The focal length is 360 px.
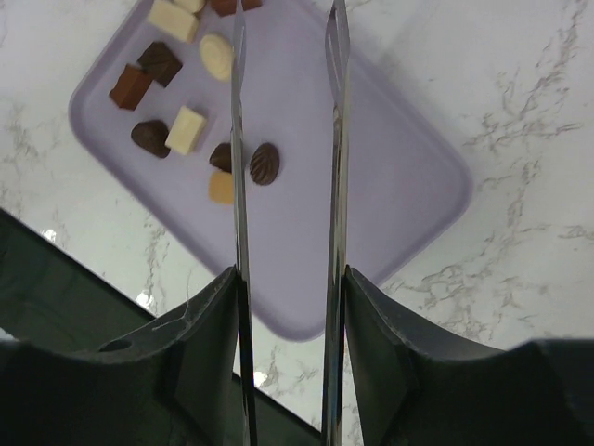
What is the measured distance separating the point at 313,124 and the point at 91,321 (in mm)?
300

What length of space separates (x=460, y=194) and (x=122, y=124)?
0.299m

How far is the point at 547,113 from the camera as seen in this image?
27.5 centimetres

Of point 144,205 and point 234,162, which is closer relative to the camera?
point 234,162

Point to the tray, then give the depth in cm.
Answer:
(390,204), 30.5 cm

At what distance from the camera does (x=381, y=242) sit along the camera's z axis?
12.29 inches

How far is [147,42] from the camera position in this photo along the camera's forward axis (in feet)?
1.004

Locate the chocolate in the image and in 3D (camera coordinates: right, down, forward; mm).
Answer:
[186,130], at (-91, -78, 302)

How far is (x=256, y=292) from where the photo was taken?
0.341m

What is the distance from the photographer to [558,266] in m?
0.298

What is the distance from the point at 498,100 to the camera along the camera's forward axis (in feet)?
0.914

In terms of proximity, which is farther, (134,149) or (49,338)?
(49,338)

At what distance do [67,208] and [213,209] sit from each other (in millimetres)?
153

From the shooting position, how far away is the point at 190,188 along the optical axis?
12.93 inches

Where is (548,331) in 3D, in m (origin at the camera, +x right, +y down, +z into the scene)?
(0.219, 0.093, 0.311)

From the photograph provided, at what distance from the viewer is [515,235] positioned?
0.977 ft

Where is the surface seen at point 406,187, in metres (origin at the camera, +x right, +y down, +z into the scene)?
(0.092, -0.030, 0.300)

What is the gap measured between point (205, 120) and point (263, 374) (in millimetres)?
249

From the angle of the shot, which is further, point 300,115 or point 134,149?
point 134,149
